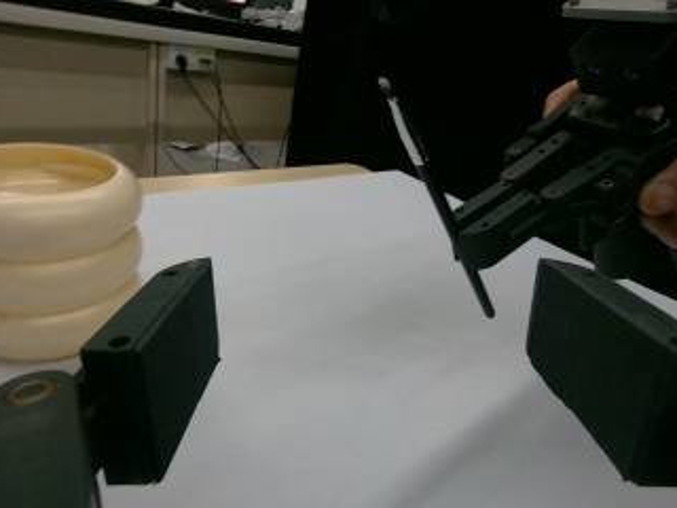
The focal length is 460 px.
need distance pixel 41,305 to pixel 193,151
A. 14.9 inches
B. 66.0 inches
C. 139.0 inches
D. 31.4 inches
B
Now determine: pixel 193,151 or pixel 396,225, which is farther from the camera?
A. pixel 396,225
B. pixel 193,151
B
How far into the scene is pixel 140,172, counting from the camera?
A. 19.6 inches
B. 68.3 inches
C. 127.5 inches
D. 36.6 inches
B
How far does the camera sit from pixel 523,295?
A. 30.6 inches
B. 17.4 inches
B
